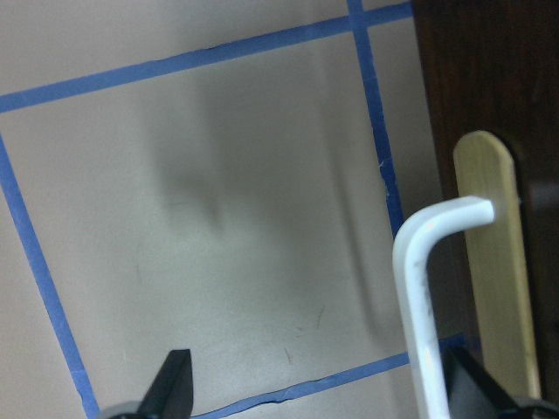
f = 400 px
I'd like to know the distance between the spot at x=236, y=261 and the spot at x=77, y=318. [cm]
around 11.7 centimeters
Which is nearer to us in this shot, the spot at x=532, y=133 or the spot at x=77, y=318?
the spot at x=532, y=133
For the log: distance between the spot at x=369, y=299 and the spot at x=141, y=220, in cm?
around 17.3 centimeters
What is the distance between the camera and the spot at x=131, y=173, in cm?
around 26.7 centimeters
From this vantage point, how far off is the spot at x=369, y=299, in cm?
around 29.9 centimeters
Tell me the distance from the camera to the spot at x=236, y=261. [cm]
around 28.4 centimeters
